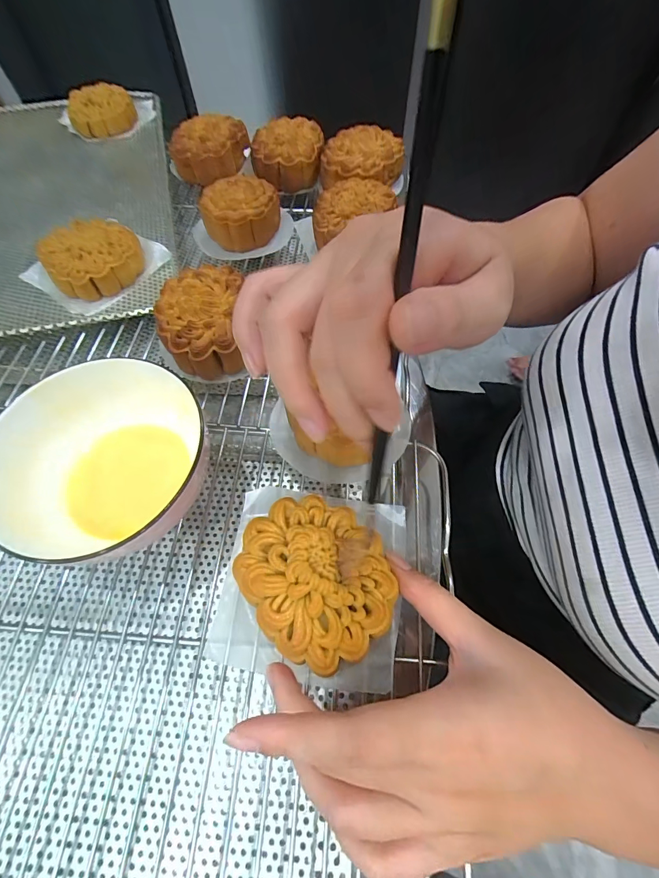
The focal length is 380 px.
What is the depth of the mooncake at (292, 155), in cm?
40.0
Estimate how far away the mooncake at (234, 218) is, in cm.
35.9
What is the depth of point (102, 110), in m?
0.464
